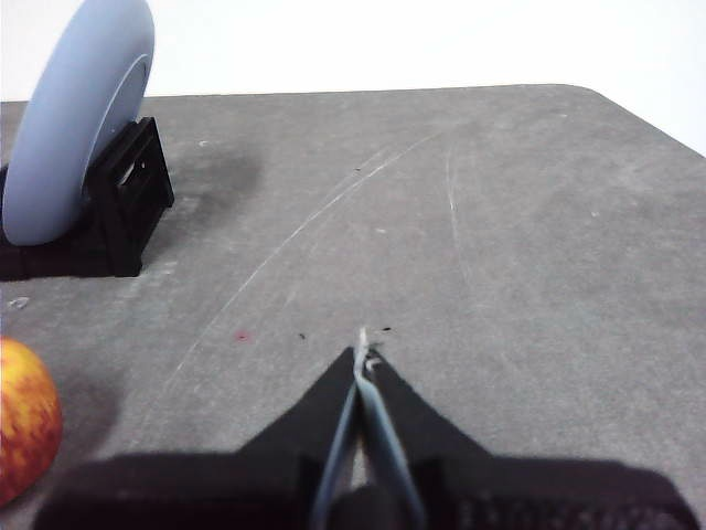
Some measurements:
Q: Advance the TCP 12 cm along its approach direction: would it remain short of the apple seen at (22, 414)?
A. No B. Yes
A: A. No
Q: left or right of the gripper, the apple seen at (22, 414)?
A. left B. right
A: A. left
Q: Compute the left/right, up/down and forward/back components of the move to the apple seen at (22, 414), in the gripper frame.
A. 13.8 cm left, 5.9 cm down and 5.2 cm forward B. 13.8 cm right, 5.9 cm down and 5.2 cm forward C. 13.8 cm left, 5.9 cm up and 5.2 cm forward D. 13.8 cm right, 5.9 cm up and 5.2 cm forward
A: A. 13.8 cm left, 5.9 cm down and 5.2 cm forward
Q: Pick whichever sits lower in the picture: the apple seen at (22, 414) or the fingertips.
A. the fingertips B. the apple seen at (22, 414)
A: B. the apple seen at (22, 414)
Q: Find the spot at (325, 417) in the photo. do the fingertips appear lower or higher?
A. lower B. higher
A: B. higher
